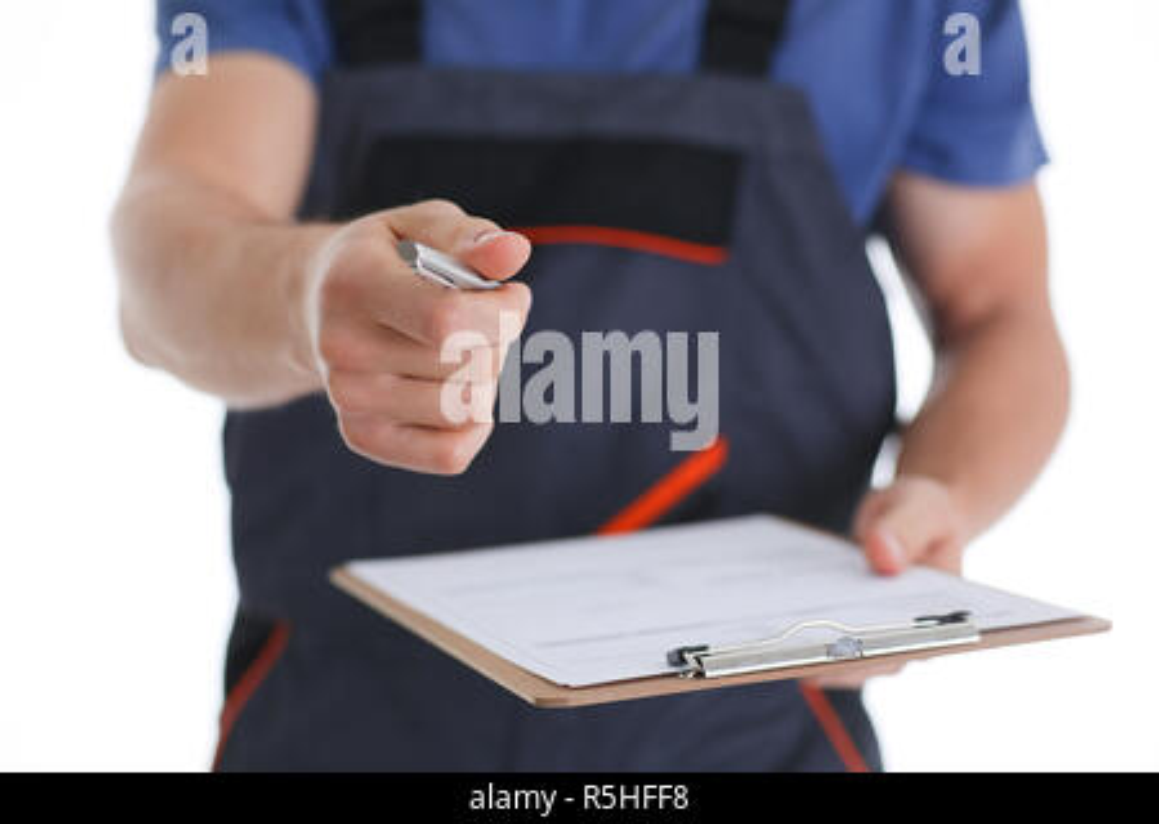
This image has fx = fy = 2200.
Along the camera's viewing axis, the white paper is 95.9 centimeters out.
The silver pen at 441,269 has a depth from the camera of 77.5 centimeters.
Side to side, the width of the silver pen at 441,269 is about 1.0 centimeters.
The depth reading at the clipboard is 83.1 centimeters.
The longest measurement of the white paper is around 31.0 centimeters.
